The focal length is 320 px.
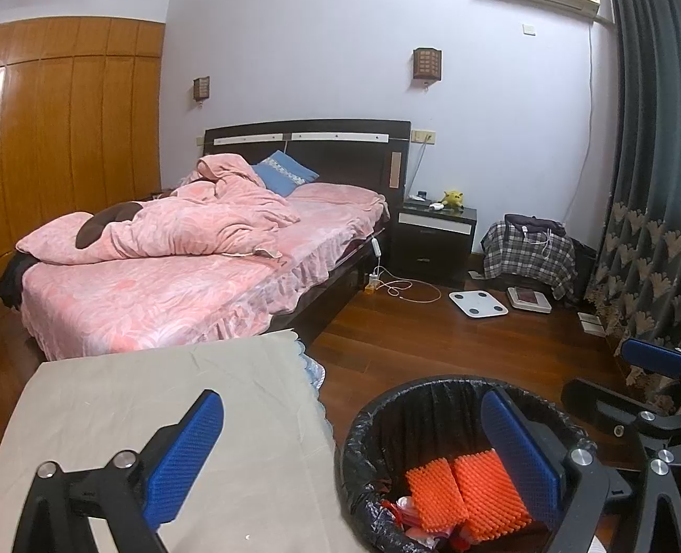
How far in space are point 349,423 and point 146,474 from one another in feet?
3.415

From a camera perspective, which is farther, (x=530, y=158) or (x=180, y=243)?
(x=530, y=158)

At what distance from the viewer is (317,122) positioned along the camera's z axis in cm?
228.4

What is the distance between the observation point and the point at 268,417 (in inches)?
16.23

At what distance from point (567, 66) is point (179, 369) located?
8.654 ft

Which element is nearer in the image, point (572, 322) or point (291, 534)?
point (291, 534)

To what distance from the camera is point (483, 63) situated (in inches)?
66.94

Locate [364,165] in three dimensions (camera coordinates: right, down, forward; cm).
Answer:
(16.6, -80.5, 223.3)

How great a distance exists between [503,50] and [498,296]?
1.739m

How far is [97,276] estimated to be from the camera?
0.926 m

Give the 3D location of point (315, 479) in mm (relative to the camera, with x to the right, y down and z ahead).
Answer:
(-31, 237, 322)

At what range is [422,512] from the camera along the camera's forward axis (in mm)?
322

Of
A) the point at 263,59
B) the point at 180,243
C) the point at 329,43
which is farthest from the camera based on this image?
the point at 263,59

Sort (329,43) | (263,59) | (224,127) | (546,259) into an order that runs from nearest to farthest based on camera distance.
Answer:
(546,259) → (329,43) → (263,59) → (224,127)

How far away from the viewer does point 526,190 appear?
1882mm

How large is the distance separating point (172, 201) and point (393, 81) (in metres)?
1.729

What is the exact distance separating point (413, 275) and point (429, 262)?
0.139m

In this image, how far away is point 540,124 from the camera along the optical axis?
5.553ft

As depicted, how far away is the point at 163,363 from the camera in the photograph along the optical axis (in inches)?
19.65

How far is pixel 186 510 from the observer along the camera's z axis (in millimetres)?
261

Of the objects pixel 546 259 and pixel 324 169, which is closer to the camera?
pixel 546 259

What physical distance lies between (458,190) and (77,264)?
7.458 feet

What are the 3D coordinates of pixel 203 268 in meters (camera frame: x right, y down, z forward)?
(-0.463, -0.032, 1.017)
